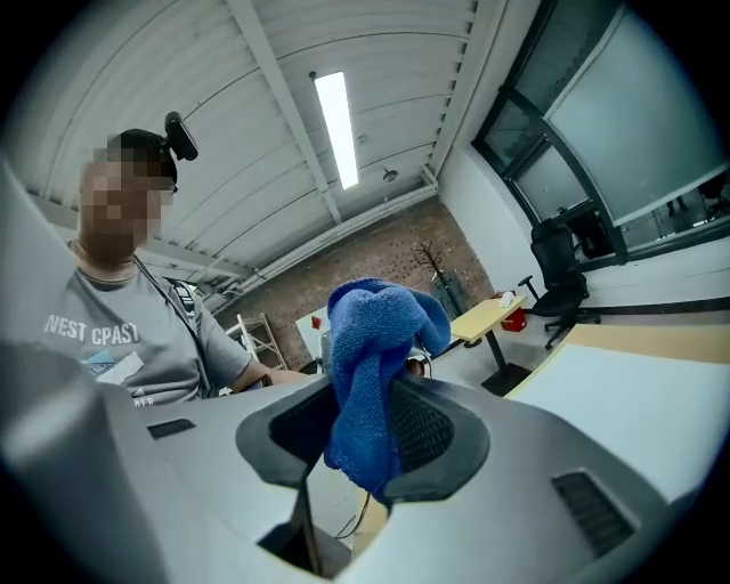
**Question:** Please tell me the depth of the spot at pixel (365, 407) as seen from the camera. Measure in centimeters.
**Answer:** 7.8 centimeters

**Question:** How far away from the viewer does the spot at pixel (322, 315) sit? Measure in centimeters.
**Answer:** 230.4 centimeters

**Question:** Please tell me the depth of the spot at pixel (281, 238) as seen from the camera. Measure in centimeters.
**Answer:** 277.6 centimeters

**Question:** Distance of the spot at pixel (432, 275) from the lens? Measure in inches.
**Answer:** 112.8 inches

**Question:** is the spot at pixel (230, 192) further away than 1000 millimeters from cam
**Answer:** yes

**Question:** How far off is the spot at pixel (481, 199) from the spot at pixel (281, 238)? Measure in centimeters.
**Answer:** 325.4 centimeters

